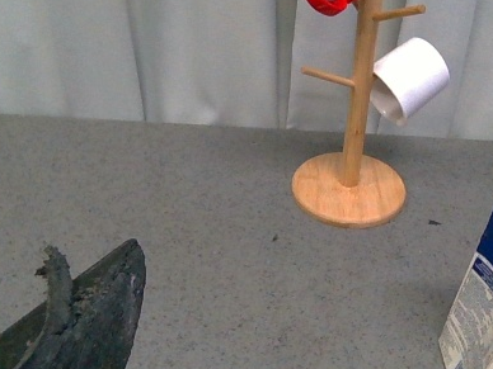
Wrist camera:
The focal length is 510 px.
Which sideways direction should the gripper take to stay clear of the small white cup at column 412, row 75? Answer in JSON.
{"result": "left"}

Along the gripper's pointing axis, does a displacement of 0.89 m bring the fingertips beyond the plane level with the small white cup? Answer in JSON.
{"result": true}

